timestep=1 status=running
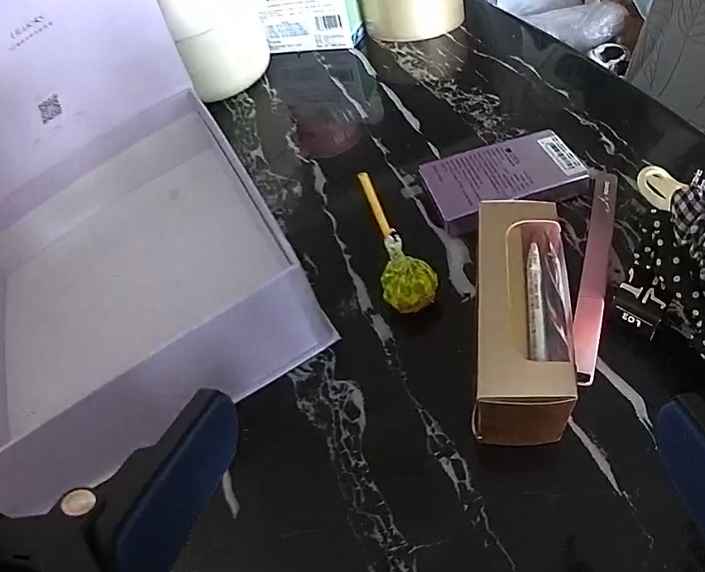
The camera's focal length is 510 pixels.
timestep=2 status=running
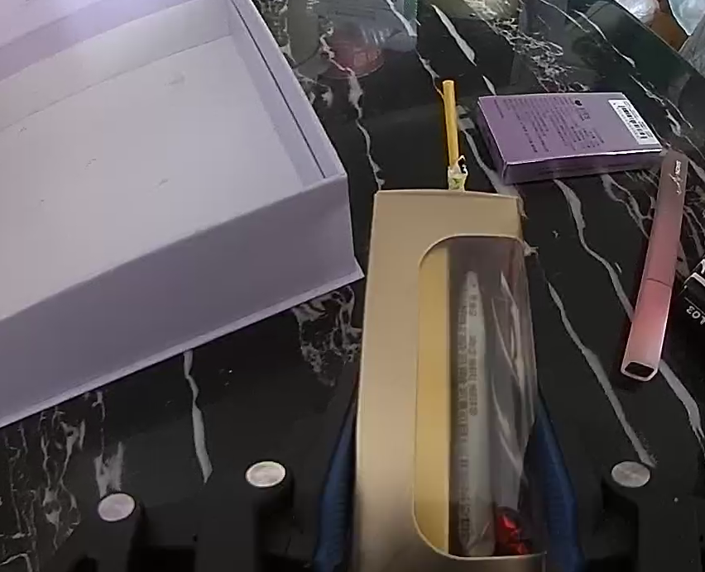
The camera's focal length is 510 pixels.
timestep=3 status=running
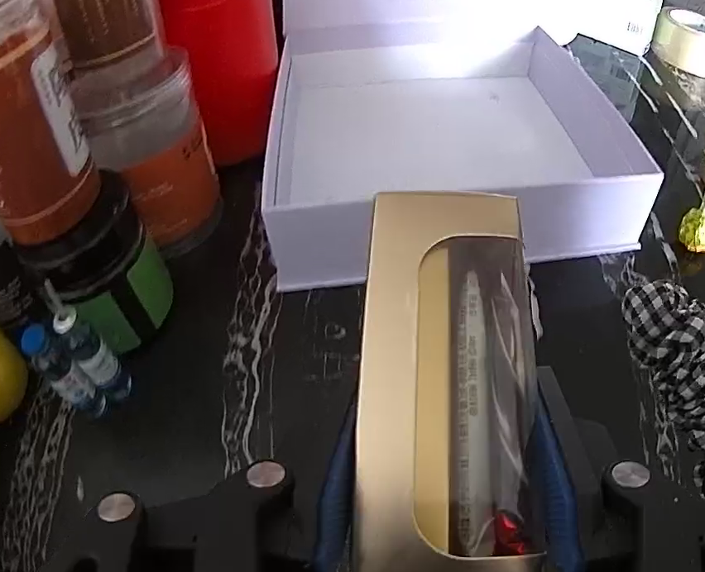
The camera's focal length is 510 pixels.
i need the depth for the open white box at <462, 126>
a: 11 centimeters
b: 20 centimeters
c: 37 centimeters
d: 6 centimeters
c
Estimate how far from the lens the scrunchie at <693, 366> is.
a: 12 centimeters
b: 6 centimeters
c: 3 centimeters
a
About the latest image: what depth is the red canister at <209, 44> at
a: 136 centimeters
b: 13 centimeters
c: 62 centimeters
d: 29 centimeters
d
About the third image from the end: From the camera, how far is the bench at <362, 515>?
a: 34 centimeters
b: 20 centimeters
b
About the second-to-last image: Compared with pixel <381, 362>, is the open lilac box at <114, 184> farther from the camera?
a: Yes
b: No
a
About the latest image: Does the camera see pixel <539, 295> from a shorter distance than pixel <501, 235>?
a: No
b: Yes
a
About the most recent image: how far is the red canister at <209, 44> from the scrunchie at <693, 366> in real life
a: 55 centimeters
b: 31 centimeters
b
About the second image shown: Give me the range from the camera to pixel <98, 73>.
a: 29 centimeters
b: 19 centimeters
a
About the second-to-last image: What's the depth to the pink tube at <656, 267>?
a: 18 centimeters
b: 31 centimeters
a
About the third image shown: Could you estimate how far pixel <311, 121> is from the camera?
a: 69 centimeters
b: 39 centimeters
b
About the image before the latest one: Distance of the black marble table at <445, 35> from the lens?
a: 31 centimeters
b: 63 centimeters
a
